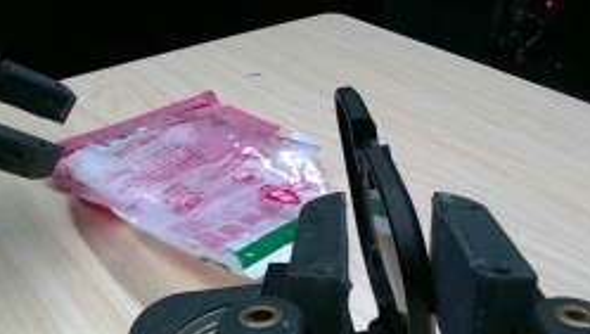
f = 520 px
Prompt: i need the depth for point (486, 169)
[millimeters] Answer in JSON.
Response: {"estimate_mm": 396}

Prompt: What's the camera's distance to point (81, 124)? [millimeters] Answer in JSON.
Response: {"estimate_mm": 459}

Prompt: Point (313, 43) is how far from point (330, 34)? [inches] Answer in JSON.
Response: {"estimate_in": 1.5}

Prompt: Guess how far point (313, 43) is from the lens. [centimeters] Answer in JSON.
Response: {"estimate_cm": 62.4}

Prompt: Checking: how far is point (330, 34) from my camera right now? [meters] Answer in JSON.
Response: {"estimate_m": 0.651}

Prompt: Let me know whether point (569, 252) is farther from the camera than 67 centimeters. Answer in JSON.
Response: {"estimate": false}

